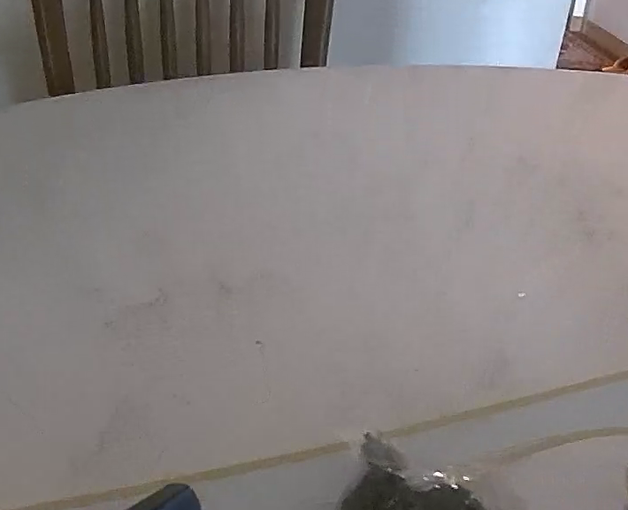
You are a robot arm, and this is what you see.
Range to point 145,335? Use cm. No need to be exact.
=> Around 26 centimeters.
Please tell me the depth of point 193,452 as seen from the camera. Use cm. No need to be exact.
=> Depth: 22 centimeters.
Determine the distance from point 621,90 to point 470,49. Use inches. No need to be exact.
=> 32 inches
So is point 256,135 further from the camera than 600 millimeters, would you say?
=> No.
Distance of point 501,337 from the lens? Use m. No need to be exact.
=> About 0.26 meters from the camera.
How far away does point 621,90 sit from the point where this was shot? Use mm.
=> The depth is 467 millimeters.
